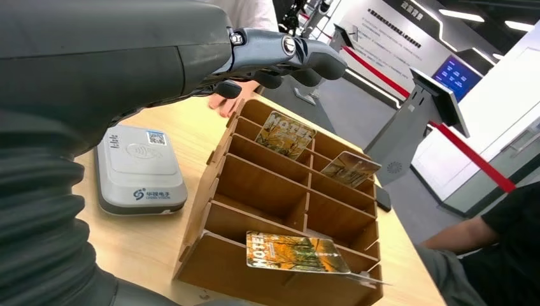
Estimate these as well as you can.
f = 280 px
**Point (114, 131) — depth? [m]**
Close to 0.308 meters.

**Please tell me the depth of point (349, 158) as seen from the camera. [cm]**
It's about 32.7 centimeters away.

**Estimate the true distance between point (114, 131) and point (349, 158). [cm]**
roughly 27.1 centimeters

